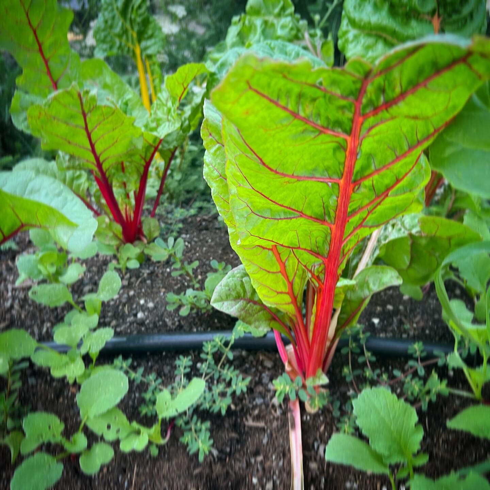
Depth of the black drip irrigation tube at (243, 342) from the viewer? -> 513 mm.
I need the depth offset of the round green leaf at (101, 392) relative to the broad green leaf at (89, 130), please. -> -143 mm.
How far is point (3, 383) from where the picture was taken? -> 478 mm.
